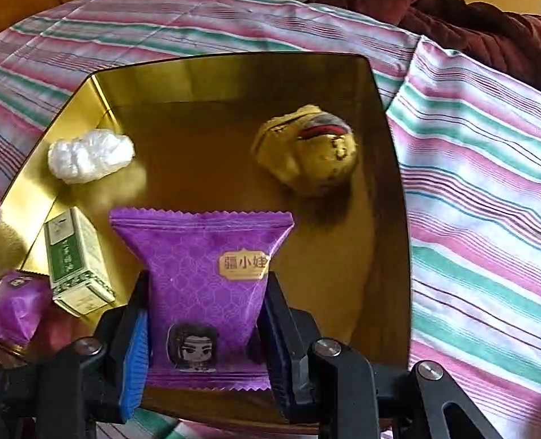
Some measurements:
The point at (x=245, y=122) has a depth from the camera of 0.297 metres.
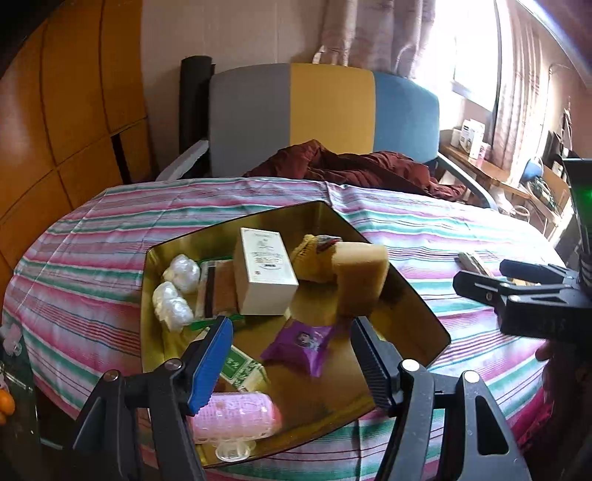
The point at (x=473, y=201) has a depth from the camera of 0.806 metres.
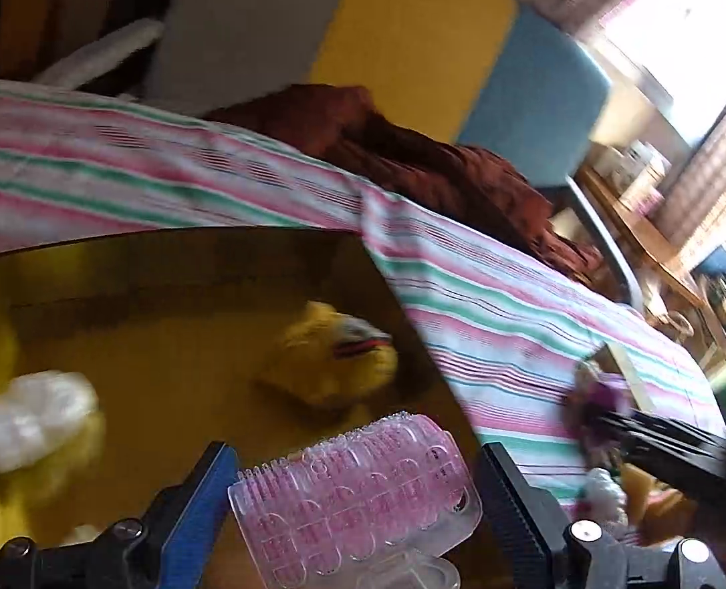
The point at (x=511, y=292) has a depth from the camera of 0.454 metres.
